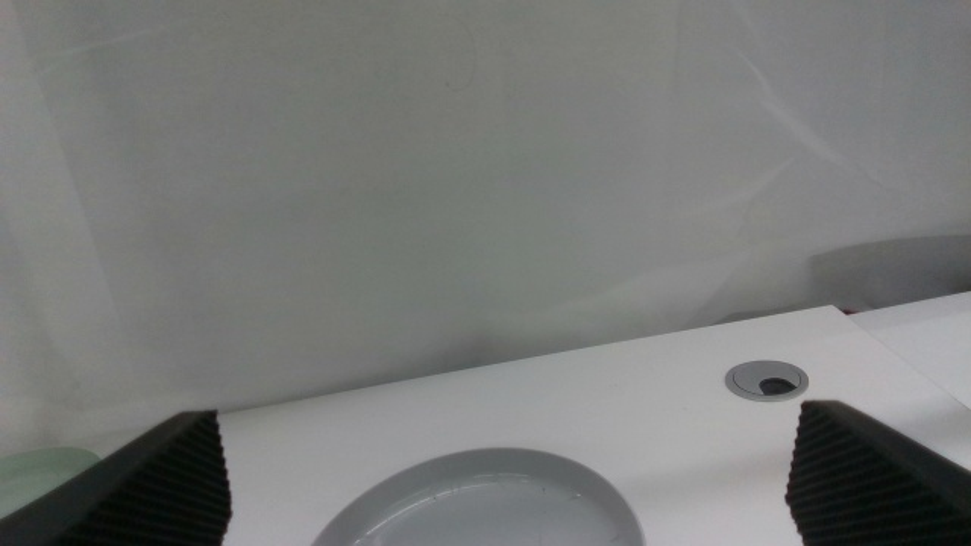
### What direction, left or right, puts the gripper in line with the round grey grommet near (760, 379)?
Right.

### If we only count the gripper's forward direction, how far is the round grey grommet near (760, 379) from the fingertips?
35.9 cm.

